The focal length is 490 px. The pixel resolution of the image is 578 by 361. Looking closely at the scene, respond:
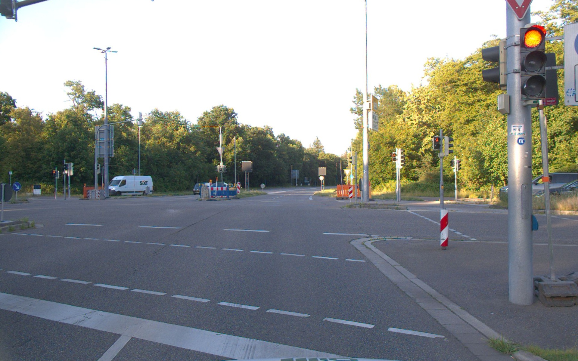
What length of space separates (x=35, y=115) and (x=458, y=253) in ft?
243

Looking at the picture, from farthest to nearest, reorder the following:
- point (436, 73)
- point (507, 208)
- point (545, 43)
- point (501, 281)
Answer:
1. point (436, 73)
2. point (507, 208)
3. point (501, 281)
4. point (545, 43)

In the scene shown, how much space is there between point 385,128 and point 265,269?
195 feet

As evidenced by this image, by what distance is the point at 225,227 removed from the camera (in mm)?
14796

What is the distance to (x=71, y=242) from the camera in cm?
1164

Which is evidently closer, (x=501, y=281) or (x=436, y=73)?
(x=501, y=281)

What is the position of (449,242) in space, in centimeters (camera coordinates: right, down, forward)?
(327, 131, 1022)

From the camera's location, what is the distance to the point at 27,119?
65631mm

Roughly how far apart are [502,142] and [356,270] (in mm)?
37754

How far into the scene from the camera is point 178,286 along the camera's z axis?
22.6 ft

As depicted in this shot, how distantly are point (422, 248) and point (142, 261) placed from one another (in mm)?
5703

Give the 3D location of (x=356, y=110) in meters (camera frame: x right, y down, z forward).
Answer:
(10.33, -10.46, 79.61)

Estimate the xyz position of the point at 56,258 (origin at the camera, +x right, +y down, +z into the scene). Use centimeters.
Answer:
(-455, 147, 933)

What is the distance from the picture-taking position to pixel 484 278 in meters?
7.21

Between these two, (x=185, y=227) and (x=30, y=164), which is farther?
(x=30, y=164)

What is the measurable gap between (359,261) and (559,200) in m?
13.2

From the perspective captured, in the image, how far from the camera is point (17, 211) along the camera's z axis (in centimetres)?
2493

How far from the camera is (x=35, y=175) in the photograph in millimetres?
65390

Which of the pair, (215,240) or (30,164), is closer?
(215,240)

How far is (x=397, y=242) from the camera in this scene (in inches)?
452

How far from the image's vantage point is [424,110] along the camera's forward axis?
65965 mm

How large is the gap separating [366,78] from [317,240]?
954 inches

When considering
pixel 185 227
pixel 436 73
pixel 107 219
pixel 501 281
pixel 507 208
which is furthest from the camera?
pixel 436 73
